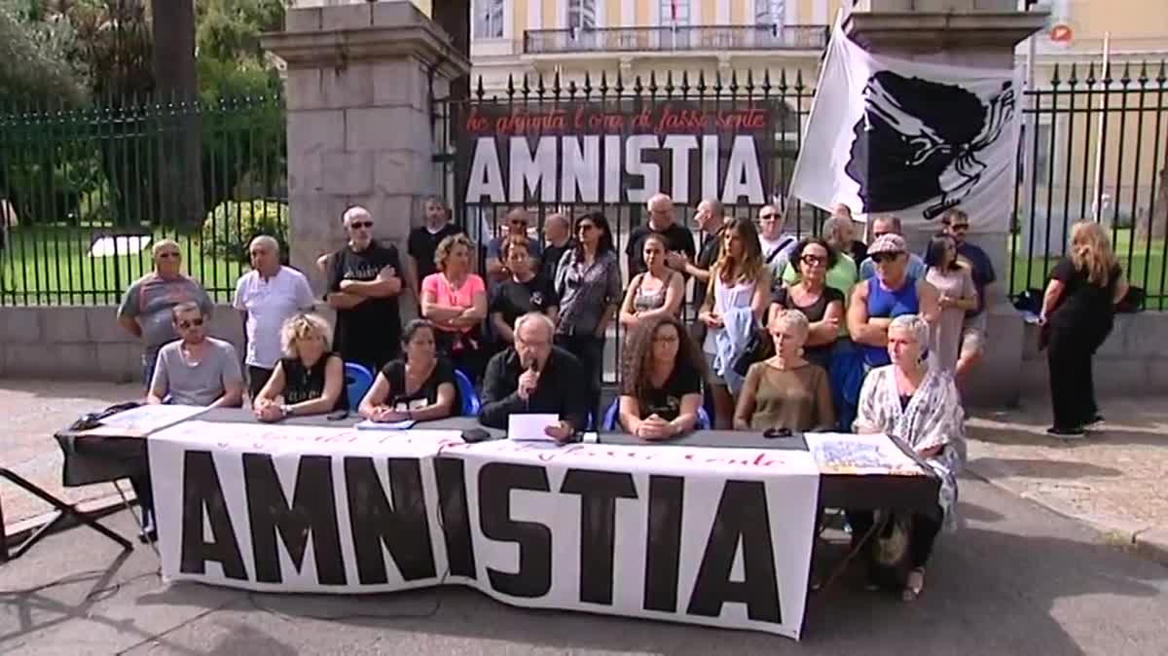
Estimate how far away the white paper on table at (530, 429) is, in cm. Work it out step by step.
Opposite edges: (507, 424), (559, 424)
True size: about 23.1 cm
Size in the image = 559 - 507 = 52 px
Focal length: about 1010 px
Distance from the camera = focal length * true size / size in the image = 1010 * 23.1 / 52 = 448.7 cm
